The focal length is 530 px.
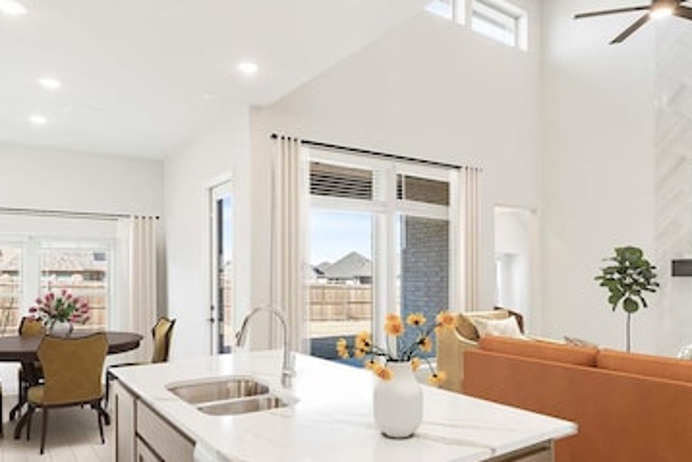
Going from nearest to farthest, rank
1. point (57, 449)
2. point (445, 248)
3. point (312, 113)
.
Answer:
point (57, 449)
point (312, 113)
point (445, 248)

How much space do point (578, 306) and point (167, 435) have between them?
589cm

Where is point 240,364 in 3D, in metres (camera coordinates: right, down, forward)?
(-0.54, 0.69, 2.66)

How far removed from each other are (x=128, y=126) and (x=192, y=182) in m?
0.85

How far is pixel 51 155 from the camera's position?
6.01 metres

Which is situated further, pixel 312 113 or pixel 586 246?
pixel 586 246

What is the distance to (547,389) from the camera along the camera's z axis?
2649 millimetres

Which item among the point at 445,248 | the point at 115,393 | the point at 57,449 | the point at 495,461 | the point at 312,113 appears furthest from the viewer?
the point at 445,248

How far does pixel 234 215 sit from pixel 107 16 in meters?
2.03

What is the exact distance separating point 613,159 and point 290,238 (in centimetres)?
420

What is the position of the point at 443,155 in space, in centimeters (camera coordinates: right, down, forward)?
(112, -83, 611)

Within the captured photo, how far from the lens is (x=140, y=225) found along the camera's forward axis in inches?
250

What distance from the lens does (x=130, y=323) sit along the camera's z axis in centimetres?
617

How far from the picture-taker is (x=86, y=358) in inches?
156

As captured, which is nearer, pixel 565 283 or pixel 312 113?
pixel 312 113

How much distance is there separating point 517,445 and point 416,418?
291mm

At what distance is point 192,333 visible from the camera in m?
5.60

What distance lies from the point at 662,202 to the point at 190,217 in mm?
5201

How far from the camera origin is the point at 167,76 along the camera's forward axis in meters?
3.90

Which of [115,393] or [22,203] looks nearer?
[115,393]

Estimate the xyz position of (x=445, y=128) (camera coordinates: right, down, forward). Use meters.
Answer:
(1.14, -1.15, 6.17)

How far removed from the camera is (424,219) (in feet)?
19.9

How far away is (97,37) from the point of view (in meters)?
3.27
